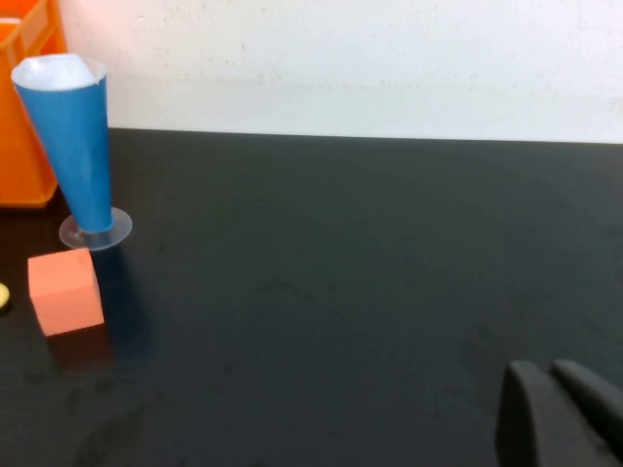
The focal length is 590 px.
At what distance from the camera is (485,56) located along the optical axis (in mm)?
562

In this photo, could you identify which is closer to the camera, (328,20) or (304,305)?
(304,305)

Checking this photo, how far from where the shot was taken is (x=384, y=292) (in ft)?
1.397

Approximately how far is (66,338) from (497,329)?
0.930ft

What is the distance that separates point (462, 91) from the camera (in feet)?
1.924

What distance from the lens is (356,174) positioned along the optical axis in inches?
21.54

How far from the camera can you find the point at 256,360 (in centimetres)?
37.1

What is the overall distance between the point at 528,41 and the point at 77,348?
467mm

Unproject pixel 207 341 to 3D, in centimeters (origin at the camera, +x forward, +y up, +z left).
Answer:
(38.1, -6.1, 6.6)

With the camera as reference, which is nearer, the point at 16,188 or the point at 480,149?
the point at 16,188

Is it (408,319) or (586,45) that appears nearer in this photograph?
(408,319)

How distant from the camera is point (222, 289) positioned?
418mm

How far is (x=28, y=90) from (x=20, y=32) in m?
0.099

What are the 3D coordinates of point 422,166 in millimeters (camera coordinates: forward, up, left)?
(564, 76, -108)

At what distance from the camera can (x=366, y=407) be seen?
13.75 inches

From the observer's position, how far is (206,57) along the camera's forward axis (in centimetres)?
56.1

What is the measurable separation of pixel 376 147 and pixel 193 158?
0.590 ft

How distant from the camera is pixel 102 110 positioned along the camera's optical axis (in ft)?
1.316

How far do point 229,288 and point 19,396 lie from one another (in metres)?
0.145

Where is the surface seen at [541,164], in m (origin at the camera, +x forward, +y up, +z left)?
(0.579, 0.079, -0.226)

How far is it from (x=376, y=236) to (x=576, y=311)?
0.510 ft
